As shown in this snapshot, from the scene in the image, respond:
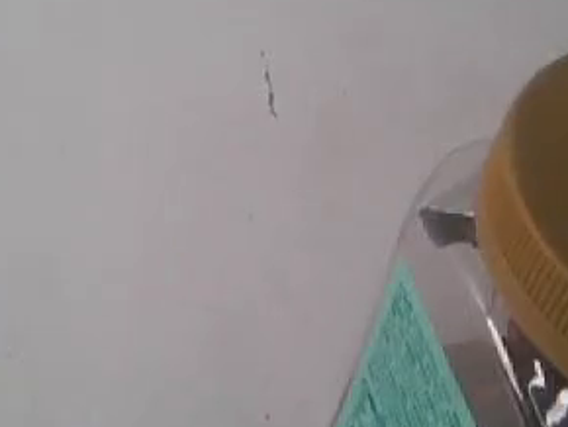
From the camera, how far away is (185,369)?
32.9 cm

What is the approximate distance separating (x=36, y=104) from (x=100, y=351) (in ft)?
0.410

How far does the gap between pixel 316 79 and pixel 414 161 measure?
6.1 centimetres

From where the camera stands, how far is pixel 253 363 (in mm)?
335

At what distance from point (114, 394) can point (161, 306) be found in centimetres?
3.8

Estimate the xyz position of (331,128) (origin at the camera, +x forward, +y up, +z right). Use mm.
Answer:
(417, 37, 21)

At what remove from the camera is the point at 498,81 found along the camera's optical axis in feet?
1.484

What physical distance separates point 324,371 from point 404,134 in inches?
5.00

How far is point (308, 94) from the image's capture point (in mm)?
428

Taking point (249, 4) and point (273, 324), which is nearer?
point (273, 324)

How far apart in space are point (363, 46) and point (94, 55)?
0.415 feet

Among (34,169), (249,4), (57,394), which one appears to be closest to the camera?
(57,394)

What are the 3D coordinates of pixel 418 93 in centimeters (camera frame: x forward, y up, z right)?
(43.9, 5.5, 6.1)

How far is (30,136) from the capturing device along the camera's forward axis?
389 millimetres

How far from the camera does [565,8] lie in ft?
1.624

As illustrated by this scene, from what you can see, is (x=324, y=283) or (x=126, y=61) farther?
(x=126, y=61)

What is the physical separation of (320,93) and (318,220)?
0.246ft

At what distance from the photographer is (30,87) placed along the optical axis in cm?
40.7

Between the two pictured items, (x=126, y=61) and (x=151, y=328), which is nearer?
(x=151, y=328)

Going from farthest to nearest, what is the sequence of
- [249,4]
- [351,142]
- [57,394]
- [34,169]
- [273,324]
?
1. [249,4]
2. [351,142]
3. [34,169]
4. [273,324]
5. [57,394]

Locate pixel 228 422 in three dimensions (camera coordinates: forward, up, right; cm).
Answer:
(31.9, -6.8, -1.8)

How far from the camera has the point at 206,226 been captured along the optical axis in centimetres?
37.1

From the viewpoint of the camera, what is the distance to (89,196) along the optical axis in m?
0.372
